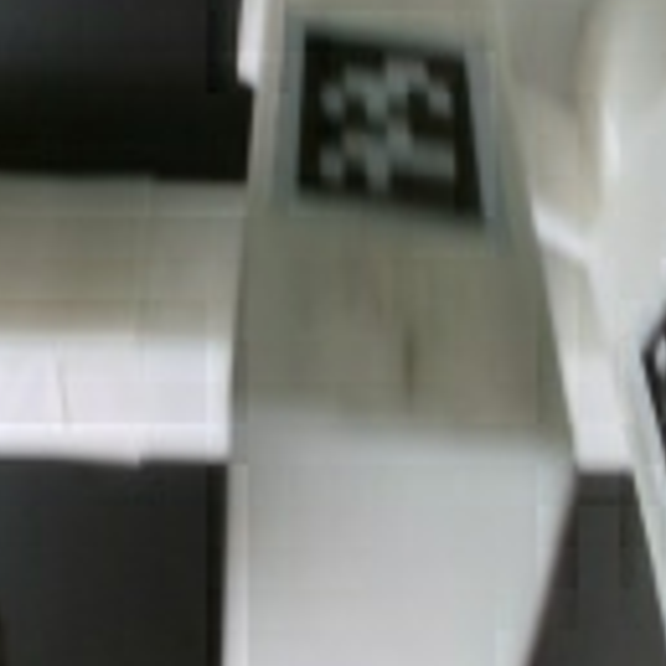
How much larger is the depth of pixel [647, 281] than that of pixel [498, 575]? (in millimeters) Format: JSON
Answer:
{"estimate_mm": 61}
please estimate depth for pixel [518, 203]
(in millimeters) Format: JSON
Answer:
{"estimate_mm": 84}
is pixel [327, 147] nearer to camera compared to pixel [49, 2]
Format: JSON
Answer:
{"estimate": true}
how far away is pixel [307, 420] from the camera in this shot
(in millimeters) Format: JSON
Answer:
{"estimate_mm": 68}
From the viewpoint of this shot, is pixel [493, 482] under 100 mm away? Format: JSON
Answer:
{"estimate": true}
